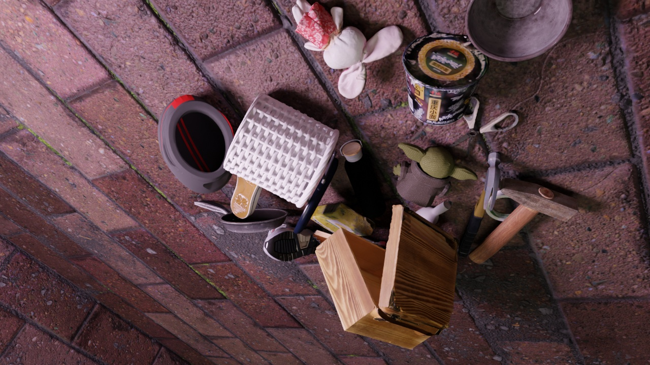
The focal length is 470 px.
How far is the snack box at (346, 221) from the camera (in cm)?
121.7
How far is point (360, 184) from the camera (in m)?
1.064
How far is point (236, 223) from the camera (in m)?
1.298
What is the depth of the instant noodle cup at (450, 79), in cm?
80.7
